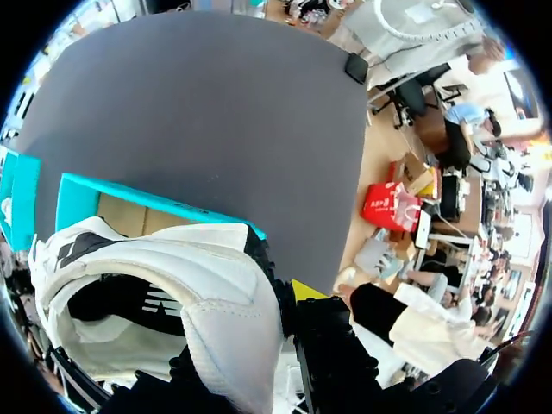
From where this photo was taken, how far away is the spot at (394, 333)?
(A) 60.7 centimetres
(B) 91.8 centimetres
(A)
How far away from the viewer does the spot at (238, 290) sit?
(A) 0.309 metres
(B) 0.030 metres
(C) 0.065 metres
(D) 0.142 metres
(C)
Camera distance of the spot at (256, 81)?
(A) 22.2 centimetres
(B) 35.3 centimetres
(B)
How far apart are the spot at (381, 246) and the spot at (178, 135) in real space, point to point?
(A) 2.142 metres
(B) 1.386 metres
(B)
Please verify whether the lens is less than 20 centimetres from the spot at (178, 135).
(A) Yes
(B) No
(B)
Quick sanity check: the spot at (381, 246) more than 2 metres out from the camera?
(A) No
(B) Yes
(A)
